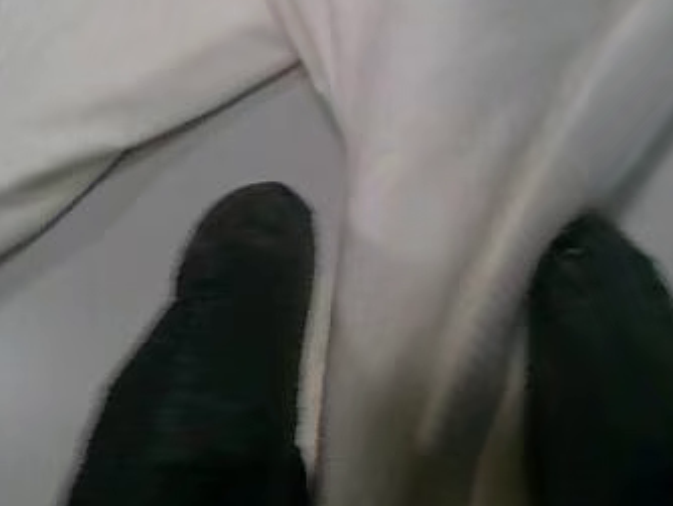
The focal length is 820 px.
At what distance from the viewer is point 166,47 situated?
21.0 cm

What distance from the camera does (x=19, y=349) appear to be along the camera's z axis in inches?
10.09

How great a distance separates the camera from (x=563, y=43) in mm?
86

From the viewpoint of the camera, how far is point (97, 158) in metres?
0.221

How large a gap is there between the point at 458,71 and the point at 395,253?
0.066 feet

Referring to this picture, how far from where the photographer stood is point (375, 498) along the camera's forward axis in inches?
3.36

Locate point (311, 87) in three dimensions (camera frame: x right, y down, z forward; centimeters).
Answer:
(-0.6, -3.9, 19.0)

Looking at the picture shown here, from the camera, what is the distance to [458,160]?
0.278 ft

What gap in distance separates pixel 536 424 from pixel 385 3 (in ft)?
0.156

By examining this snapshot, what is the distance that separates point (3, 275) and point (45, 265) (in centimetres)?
2.5

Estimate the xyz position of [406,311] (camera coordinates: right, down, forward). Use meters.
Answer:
(0.007, 0.006, 0.085)

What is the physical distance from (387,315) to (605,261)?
0.075 feet

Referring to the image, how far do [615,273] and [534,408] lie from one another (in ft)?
0.048

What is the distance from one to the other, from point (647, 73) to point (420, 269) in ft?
0.114

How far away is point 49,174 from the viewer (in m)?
0.230

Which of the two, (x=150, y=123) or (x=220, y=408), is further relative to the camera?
(x=150, y=123)

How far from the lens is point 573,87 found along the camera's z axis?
87 millimetres

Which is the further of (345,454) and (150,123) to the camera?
(150,123)

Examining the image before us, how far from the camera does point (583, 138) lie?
88 millimetres

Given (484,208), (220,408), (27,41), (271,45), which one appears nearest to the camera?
(220,408)

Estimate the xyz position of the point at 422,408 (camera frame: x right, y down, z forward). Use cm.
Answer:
(0.9, 1.6, 8.5)

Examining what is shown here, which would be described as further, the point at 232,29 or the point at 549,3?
the point at 232,29

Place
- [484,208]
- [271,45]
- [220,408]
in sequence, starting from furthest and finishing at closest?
[271,45] > [484,208] > [220,408]
